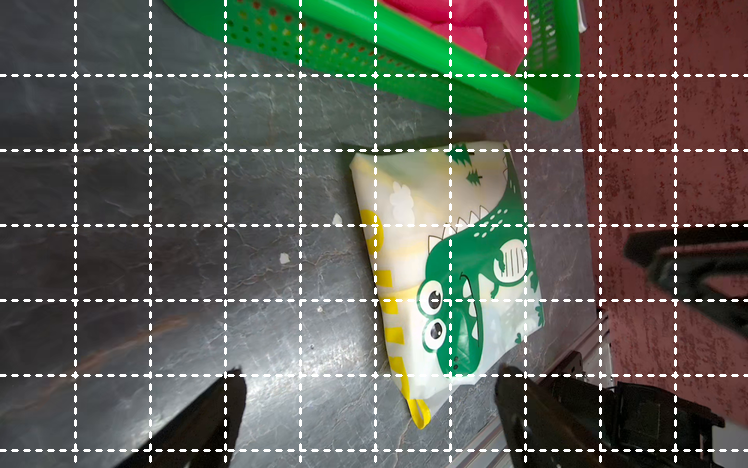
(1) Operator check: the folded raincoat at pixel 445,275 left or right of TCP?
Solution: Right.
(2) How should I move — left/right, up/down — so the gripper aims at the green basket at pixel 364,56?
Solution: Left 0.004 meters, then up 0.106 meters.
